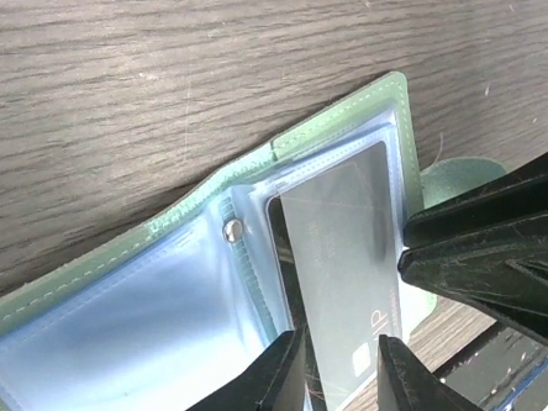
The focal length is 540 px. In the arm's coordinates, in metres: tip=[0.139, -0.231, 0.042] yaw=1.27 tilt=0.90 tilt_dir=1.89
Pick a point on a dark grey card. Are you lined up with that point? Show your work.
Dark grey card: at (331, 217)
Where the gripper would land if it went straight down: (283, 317)
Offset right in the image: about 0.020 m
Offset up in the image: about 0.028 m
Image right, in the arm's axes = (cos(yaw), sin(yaw)) = (cos(1.27), sin(1.27)) = (0.296, 0.955)
Image up, in the arm's axes = (-sin(yaw), cos(yaw)) = (-0.955, 0.296)
Move = offset right * image right + offset up * image up = 0.020 * (0.296, 0.955) + 0.028 * (-0.955, 0.296) = (-0.021, 0.027) m
Target = tip + move = (0.139, -0.231) + (-0.021, 0.027) = (0.118, -0.204) m
Distance to move = sqrt((-0.021)^2 + 0.027^2) = 0.034 m
Lined up (within 0.02 m)? 0.034 >= 0.02, so no
